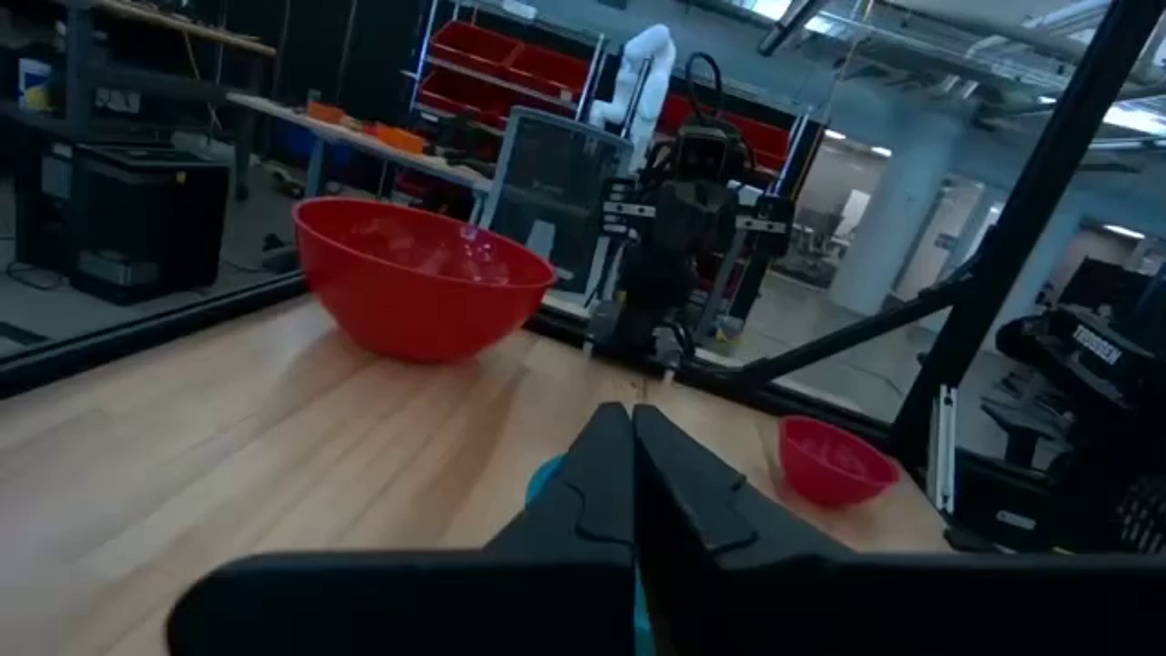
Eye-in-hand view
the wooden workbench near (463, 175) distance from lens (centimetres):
249.4
